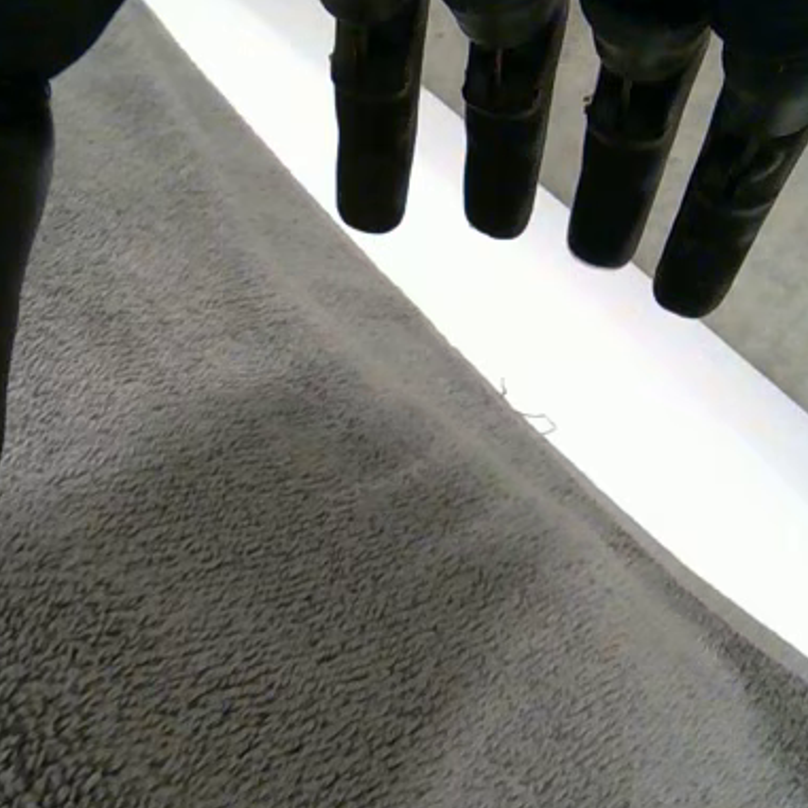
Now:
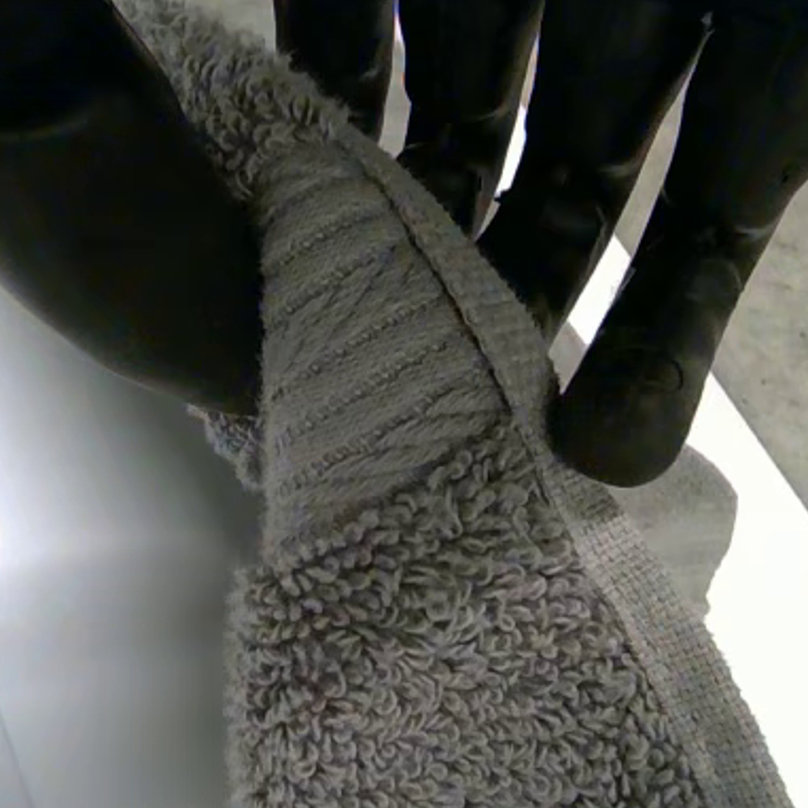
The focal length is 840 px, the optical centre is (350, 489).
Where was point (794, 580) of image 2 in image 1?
[758, 419]
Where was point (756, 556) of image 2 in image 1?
[722, 405]
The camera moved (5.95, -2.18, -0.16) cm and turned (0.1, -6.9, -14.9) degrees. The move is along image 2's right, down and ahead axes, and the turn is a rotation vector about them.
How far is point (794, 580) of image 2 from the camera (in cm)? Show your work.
Match in image 1: (758, 419)
Lens distortion: small
Corrected for the turn = (758, 419) rotated by (-0.1, 6.9, 14.9) degrees = (895, 544)
Shift in x = 895 - 794 = 101 px
Pixels from centre = 895 - 350 = 545 px
Depth = (focal length * move right - pixels from centre * move ahead) / shift = (840 * 5.95 - 545 * (-0.16)) / 101 = (4998 - (-87.2)) / 101 = 5085.2 / 101 = 50.3 cm
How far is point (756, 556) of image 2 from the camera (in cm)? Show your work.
Match in image 1: (722, 405)
Lens distortion: small
Corrected for the turn = (722, 405) rotated by (-0.1, 6.9, 14.9) degrees = (859, 520)
Shift in x = 859 - 756 = 103 px
Pixels from centre = 859 - 350 = 509 px
Depth = (focal length * move right - pixels from centre * move ahead) / shift = (840 * 5.95 - 509 * (-0.16)) / 103 = (4998 - (-81.44)) / 103 = 5079.44 / 103 = 49.3 cm
